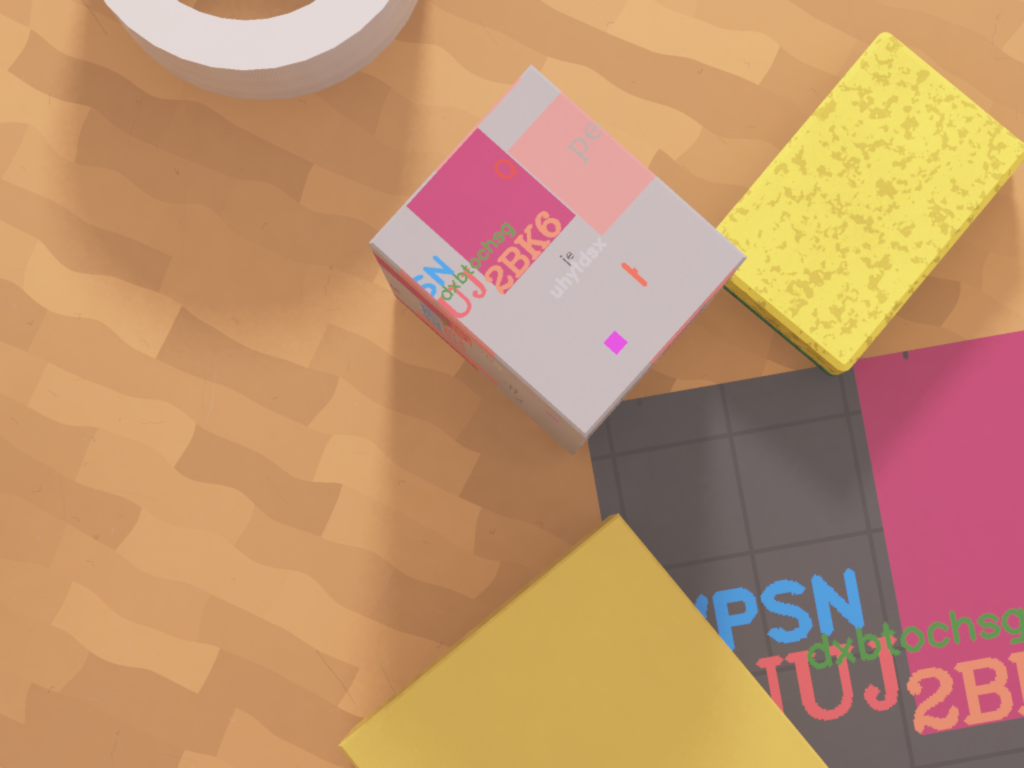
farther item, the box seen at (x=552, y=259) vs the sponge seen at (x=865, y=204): the sponge
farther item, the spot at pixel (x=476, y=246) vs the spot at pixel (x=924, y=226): the spot at pixel (x=924, y=226)
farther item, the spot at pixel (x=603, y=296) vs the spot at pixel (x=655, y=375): the spot at pixel (x=655, y=375)
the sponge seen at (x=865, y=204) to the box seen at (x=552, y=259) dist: 14.6 cm
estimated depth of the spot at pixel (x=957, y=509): 72.4 cm
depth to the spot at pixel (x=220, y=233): 73.0 cm
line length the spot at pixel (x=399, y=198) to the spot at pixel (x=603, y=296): 15.2 cm
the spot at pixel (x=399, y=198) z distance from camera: 73.1 cm
